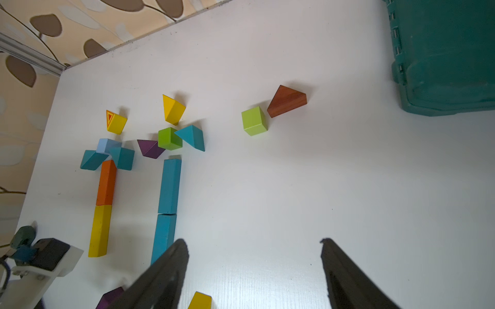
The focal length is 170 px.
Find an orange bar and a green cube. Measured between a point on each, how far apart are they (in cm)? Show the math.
Orange bar: pixel (109, 169), depth ≈ 37.3 cm
Green cube: pixel (253, 116), depth ≈ 26.6 cm
Gap across the image ≈ 32.1 cm
Depth gap = 37.3 - 26.6 = 10.7 cm
Total distance = √(gap across the image² + depth gap²) = √(32.1² + 10.7²) = 33.8 cm
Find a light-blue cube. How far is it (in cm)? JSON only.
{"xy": [105, 144], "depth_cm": 37.3}
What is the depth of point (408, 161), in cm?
21.2
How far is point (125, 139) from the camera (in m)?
0.40
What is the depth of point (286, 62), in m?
0.30
